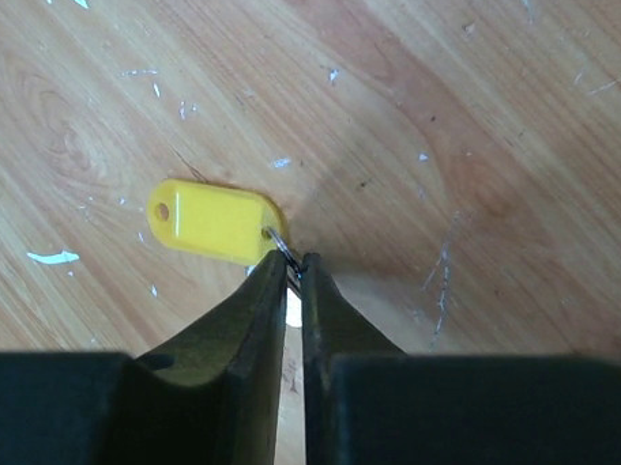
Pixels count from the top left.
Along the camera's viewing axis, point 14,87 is 18.7 centimeters out.
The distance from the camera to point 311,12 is 12.4 centimeters.
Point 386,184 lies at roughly 13.3 centimeters from the camera.
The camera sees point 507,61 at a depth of 10.8 centimeters.
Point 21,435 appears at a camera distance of 3.1 centimeters.
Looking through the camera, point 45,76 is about 17.7 centimeters away.
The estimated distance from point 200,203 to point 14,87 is 8.8 centimeters.
